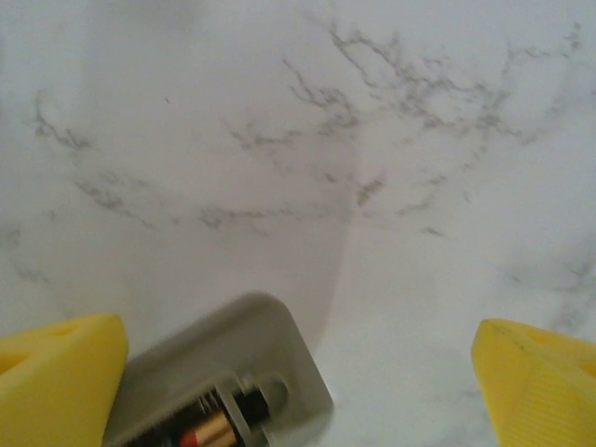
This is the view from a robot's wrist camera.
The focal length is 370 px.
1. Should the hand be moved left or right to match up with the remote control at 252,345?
left
